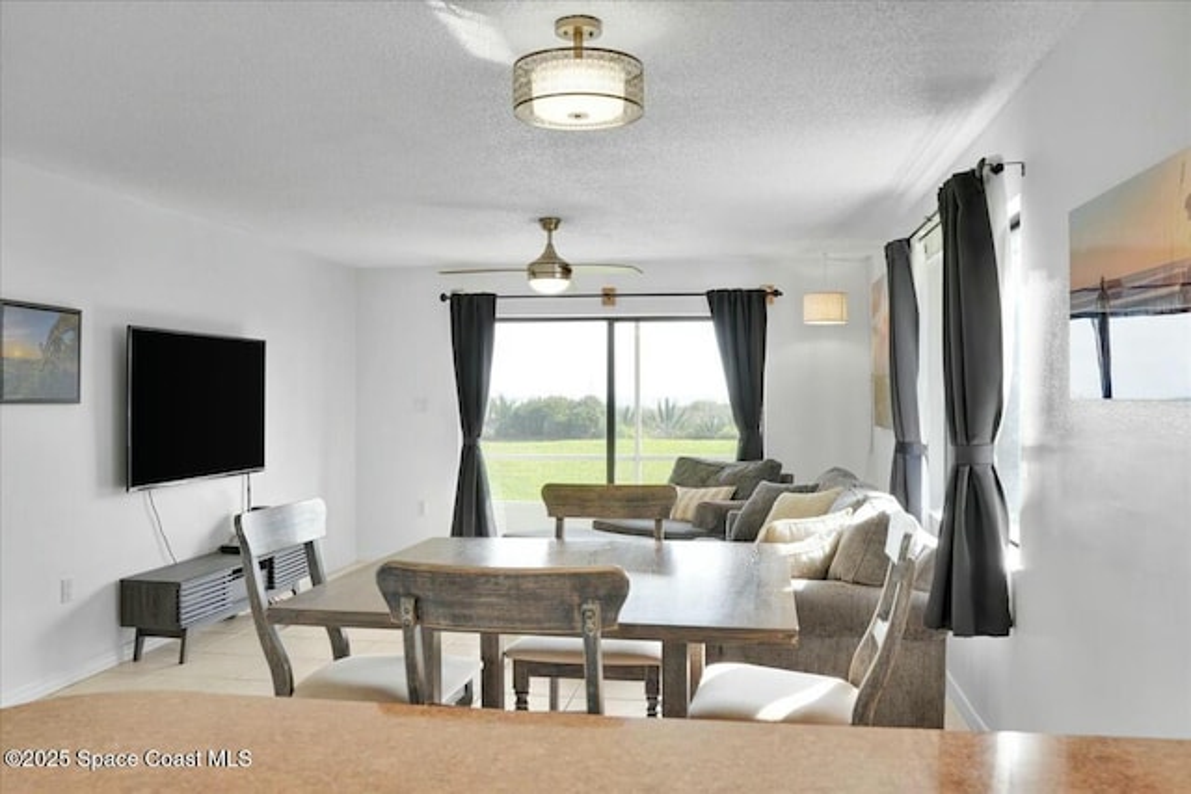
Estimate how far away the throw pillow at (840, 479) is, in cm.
577.3
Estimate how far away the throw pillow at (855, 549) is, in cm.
396.7
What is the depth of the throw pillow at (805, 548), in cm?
419.7
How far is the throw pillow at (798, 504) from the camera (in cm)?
499.6
